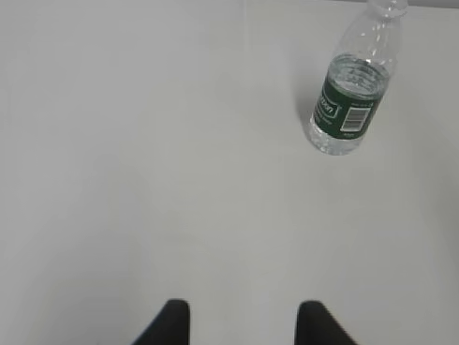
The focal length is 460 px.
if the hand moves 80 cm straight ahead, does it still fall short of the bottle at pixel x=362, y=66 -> no
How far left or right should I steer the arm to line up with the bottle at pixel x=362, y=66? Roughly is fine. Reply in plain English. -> The left/right displacement of the bottle at pixel x=362, y=66 relative to the tool tip is 4 in to the right.
